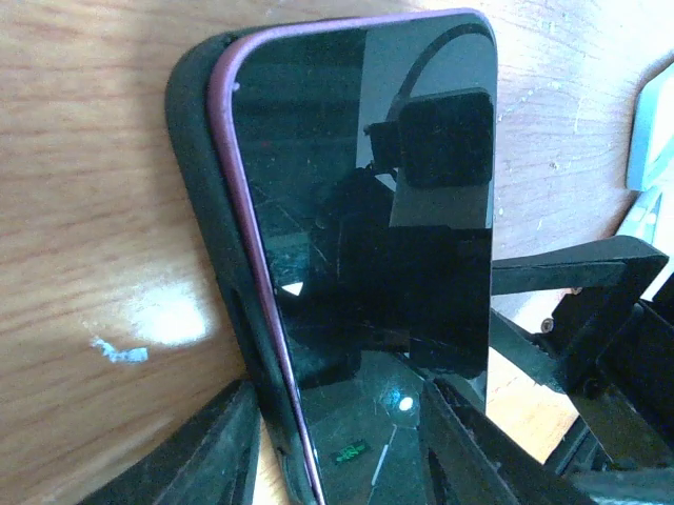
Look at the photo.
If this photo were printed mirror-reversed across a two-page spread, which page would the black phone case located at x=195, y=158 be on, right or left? Right
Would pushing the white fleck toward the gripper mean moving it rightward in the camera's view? Yes
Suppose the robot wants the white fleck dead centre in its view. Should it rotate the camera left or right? Left
